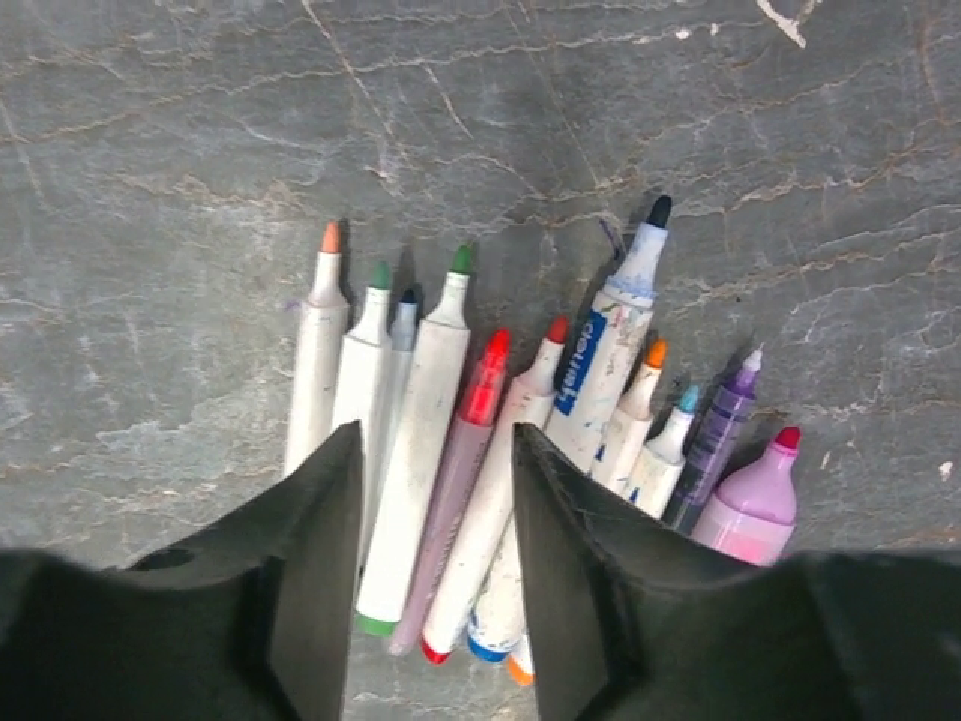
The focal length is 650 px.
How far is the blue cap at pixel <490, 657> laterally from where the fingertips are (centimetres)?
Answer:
1.5 centimetres to the right
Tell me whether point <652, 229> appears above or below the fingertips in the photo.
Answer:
above
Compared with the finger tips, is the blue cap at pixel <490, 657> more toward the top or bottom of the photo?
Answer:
bottom
